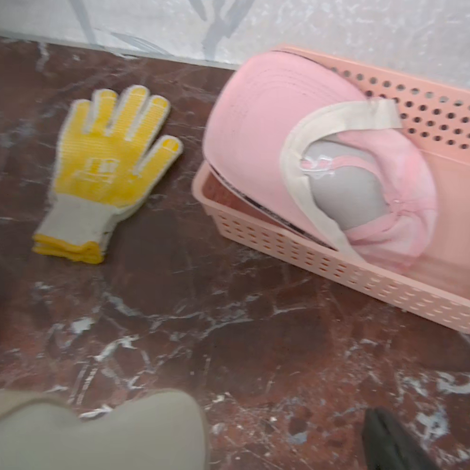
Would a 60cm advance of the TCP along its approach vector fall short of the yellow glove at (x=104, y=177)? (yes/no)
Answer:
No.
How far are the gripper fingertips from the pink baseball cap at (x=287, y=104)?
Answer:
That's about 0.287m.
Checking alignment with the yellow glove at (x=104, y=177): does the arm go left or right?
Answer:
Hmm, left.
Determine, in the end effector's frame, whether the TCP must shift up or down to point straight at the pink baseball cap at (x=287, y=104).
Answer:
Move the gripper up.
